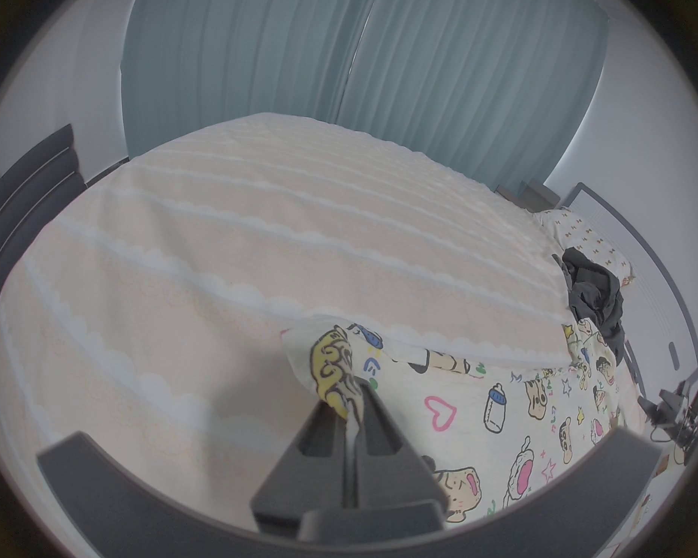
nearest to cam (pixel [354, 182]|pixel [433, 201]): Pixel [354, 182].
range to pixel [362, 163]: 39.7 cm.
greater camera distance (pixel [345, 317], pixel [439, 293]): Pixel [439, 293].
pixel [320, 221] observed depth: 20.1 cm.
depth at pixel [205, 340]: 9.4 cm.
pixel [320, 221]–pixel [362, 163] distance: 28.5 cm.
